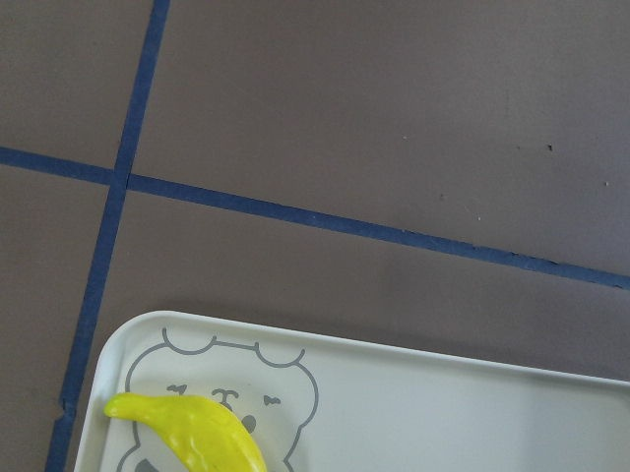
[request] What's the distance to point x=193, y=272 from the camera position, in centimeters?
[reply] 27.9 cm
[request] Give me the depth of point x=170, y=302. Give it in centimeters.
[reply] 27.5 cm
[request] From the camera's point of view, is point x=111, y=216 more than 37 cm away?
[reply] no
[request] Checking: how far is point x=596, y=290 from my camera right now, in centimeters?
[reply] 33.3 cm
